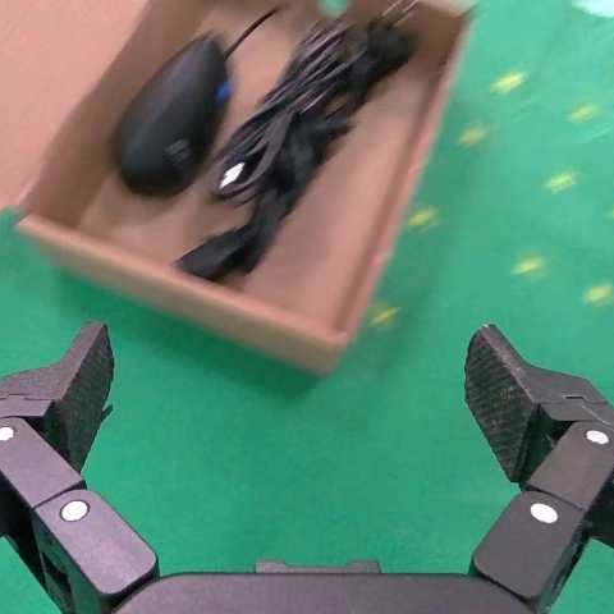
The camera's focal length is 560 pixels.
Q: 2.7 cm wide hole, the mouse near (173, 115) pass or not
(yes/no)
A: No.
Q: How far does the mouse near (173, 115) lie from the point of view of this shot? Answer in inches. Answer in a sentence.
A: In camera coordinates, the mouse near (173, 115) has a depth of 12.0 in.
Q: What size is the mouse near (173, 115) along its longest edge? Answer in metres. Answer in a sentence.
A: Based on the photo, the length of the mouse near (173, 115) is estimated at 0.098 m.
